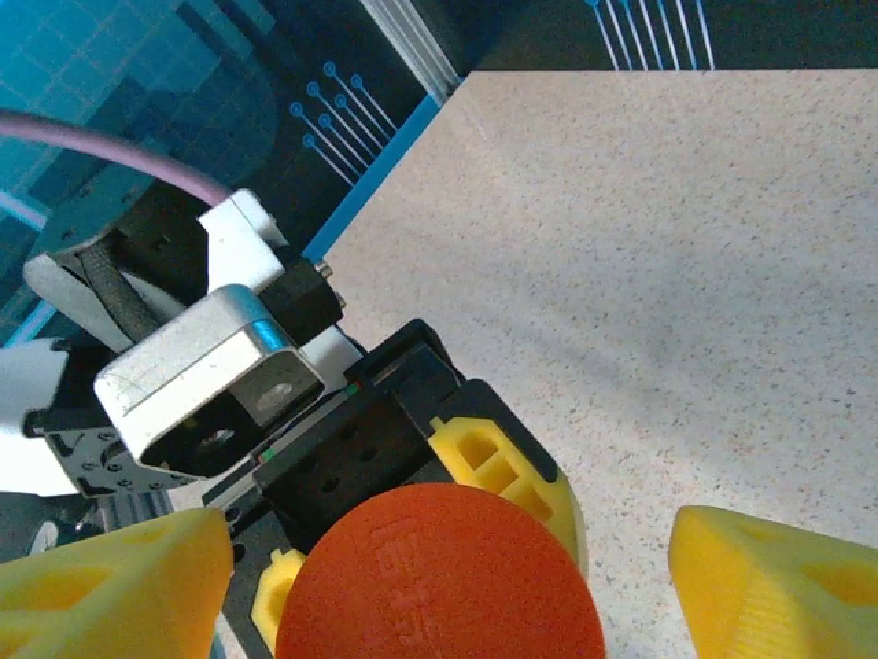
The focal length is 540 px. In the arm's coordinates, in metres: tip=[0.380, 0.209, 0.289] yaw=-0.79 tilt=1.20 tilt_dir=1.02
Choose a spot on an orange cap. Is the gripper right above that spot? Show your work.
Orange cap: pixel (439, 585)
Going straight down, the gripper lands at: (449, 534)
Gap right in the picture ~ 0.001 m
Gap up in the picture ~ -0.010 m
Picture right, in the arm's axes = (cos(yaw), sin(yaw)) = (cos(-0.79), sin(-0.79)) = (0.704, -0.710)
Picture up, in the arm's axes = (-sin(yaw), cos(yaw)) = (0.710, 0.704)
Move = gap right * picture right + gap up * picture up = 0.001 * (0.704, -0.710) + (-0.010) * (0.710, 0.704) = (-0.006, -0.008) m
Target = tip + move = (0.380, 0.209) + (-0.006, -0.008) = (0.374, 0.201) m
Distance to move = sqrt((-0.006)**2 + (-0.008)**2) = 0.010 m
Lined up (within 0.02 m)? 0.010 < 0.02, so yes
